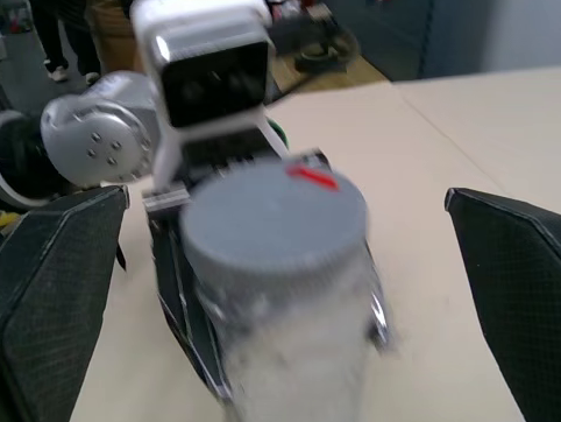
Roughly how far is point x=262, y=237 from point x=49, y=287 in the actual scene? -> ~5.0 cm
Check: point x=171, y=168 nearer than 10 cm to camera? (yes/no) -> No
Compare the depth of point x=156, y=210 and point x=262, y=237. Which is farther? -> Point x=156, y=210
